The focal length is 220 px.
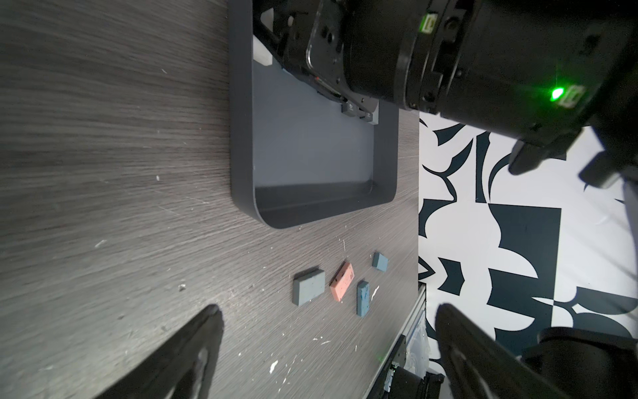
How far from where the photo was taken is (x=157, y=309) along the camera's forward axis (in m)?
0.14

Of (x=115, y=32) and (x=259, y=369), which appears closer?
(x=115, y=32)

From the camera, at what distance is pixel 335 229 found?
1.001 feet

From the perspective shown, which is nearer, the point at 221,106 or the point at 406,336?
the point at 221,106

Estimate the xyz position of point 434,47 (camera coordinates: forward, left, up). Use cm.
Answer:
(9.3, -4.6, 5.6)

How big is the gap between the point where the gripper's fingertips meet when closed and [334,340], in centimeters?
26.3

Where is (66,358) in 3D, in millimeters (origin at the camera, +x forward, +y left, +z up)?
(113, 132, -79)

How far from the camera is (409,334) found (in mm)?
599

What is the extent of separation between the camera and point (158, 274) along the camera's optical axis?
0.14 meters

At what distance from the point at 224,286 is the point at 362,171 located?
24.9cm

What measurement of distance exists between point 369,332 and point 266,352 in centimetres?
25.3

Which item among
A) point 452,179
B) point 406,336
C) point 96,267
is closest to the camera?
point 96,267

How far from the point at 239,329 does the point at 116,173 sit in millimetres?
145

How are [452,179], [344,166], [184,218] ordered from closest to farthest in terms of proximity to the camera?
[184,218], [344,166], [452,179]

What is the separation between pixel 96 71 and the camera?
0.12 metres

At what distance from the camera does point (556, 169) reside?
0.51 metres

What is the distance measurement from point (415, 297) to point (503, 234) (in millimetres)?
281

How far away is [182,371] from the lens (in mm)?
73

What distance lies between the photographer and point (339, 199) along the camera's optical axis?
0.30 m

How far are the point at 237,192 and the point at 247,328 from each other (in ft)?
0.39

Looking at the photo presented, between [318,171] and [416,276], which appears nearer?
[318,171]

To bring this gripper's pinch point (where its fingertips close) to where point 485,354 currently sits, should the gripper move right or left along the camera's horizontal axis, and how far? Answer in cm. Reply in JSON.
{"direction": "right", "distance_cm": 4.8}

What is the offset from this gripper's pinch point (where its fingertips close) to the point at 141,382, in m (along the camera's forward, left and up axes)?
(-0.038, 0.048, 0.004)

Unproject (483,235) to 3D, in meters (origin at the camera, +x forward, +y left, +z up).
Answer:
(0.609, -0.434, -0.112)

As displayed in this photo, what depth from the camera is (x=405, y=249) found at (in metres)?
0.56

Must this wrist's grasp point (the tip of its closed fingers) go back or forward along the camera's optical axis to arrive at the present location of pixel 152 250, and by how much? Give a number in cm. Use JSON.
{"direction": "forward", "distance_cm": 4.5}

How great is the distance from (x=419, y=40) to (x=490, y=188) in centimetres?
63.3
